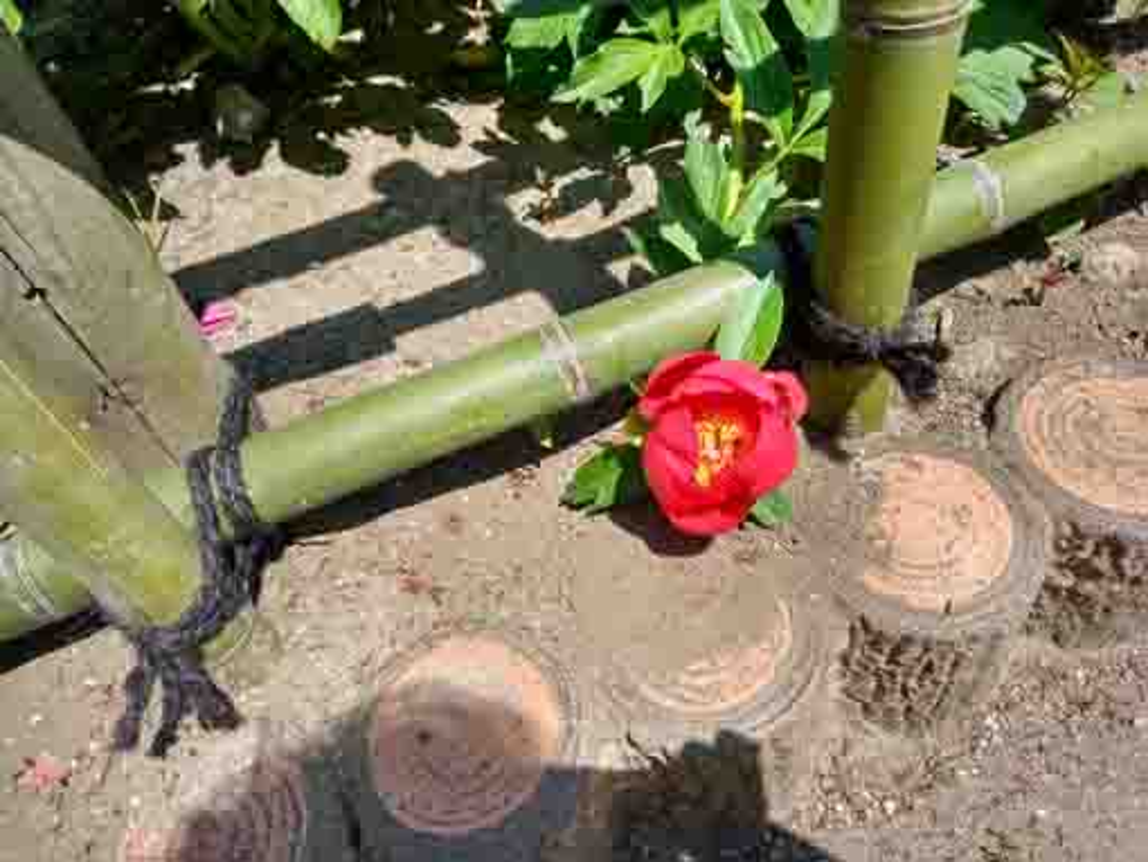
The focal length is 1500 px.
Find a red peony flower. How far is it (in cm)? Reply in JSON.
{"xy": [716, 437], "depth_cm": 92.7}
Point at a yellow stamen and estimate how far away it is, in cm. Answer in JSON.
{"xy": [716, 446], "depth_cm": 92.8}
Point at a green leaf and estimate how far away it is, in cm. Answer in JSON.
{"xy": [608, 68], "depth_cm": 112.4}
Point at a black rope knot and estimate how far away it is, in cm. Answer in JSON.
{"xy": [212, 595], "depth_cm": 91.8}
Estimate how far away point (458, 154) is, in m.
1.285
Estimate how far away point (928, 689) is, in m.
0.951
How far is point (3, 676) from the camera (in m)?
1.006
